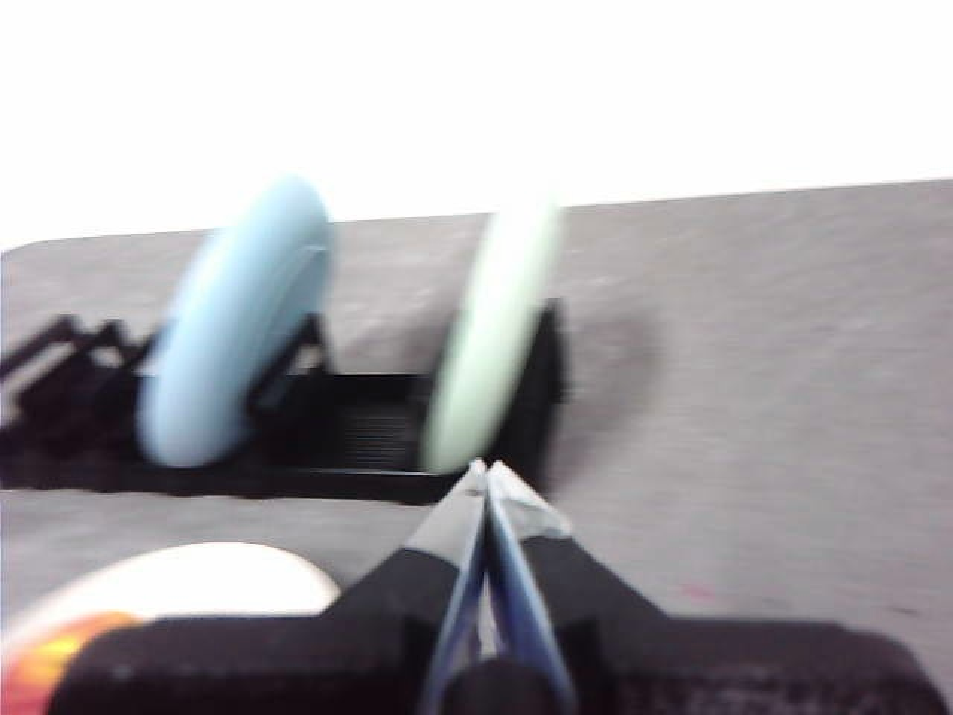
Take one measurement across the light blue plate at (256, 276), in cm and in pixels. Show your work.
Real span ≈ 17.5 cm
Opposite edges: (155, 459), (312, 190)
Apparent span = √((312 - 155)² + (459 - 190)²) = 311 px
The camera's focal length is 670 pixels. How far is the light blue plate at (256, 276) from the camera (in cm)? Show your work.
Distance from the camera = focal length × real span / apparent span = 670 × 17.5 / 311 = 37.7 cm
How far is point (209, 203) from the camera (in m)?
0.890
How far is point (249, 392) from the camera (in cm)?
39.7
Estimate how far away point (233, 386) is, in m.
0.373
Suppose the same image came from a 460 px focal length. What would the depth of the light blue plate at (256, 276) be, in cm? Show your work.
Distance from the camera = focal length × real span / apparent span = 460 × 17.5 / 311 = 25.9 cm
